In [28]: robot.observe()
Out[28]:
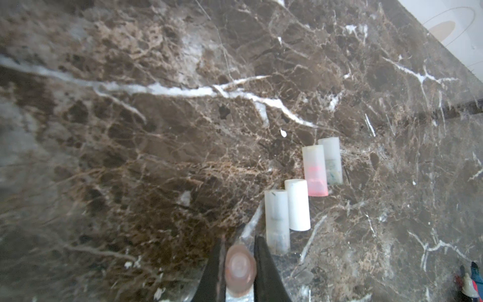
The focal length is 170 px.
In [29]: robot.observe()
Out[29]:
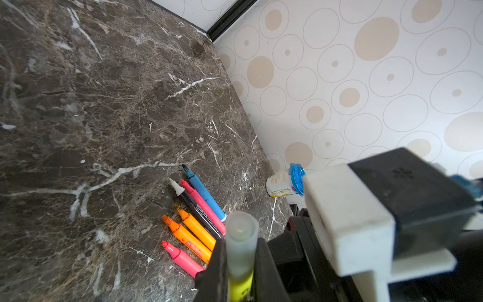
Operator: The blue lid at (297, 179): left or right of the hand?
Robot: Hmm, right.
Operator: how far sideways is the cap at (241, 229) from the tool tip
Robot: Something like 0.1 cm to the right.
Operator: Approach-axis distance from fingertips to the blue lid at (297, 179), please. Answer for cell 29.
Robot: 33.2 cm along the approach axis.
